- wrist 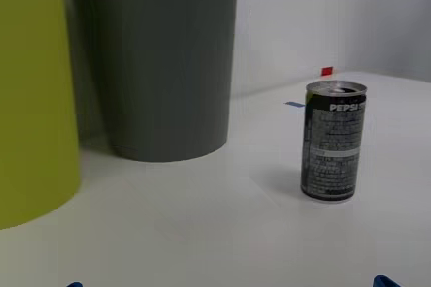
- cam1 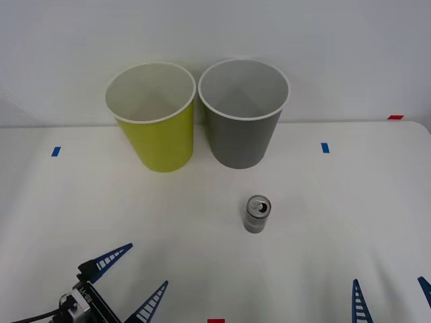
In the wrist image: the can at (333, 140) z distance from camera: 33.6 cm.
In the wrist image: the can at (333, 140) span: 11.2 cm.
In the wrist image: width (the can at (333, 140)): 5.1 cm.
